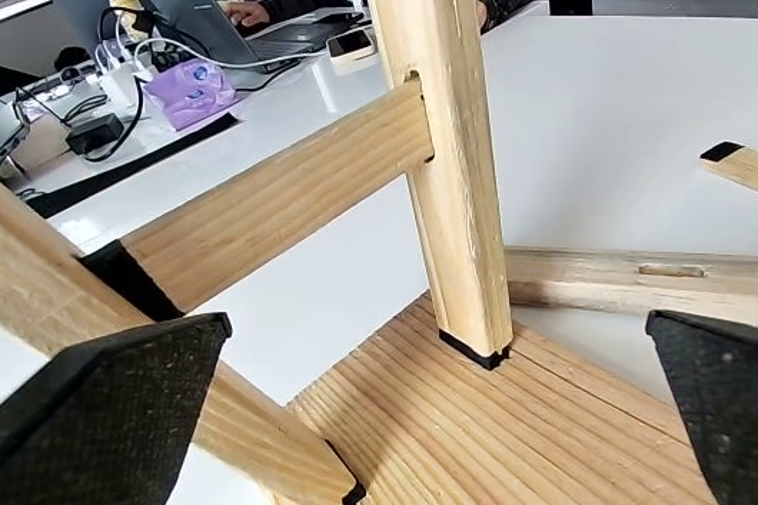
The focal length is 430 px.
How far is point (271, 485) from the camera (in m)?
0.147
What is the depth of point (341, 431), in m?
0.196
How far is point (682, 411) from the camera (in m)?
0.083
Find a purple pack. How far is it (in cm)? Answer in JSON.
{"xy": [190, 90], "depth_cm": 68.7}
